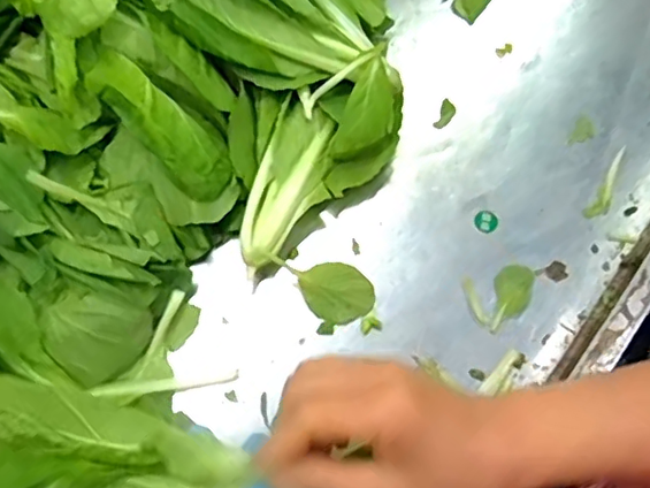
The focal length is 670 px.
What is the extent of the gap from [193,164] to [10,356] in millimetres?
162

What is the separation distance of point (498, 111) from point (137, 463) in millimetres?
367

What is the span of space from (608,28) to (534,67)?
0.258ft

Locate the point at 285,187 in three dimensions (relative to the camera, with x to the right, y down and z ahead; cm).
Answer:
(-2.6, -3.8, 45.1)

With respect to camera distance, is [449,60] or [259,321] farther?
[449,60]

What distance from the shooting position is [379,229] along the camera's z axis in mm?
478

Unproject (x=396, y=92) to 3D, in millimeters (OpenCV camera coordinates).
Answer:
(51, -108, 476)

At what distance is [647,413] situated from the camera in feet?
1.051

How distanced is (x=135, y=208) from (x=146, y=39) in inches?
4.40

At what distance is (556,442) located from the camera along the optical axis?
1.031ft

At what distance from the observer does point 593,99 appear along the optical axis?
1.694ft

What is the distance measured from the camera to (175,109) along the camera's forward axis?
433mm

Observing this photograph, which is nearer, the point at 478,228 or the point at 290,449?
the point at 290,449

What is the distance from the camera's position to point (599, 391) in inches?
13.16

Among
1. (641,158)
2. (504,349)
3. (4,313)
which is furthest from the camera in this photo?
(641,158)

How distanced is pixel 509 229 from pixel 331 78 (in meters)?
0.166

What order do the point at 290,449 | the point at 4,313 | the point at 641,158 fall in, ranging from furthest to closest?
the point at 641,158, the point at 4,313, the point at 290,449

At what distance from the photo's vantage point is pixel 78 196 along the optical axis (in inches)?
17.32

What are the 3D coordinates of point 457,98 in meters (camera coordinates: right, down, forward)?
(0.103, -0.113, 0.517)

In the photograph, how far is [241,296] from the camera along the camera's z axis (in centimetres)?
46.2

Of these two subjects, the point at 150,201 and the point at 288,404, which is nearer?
the point at 288,404

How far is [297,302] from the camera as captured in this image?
45.9 cm

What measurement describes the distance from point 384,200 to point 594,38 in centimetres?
22.6
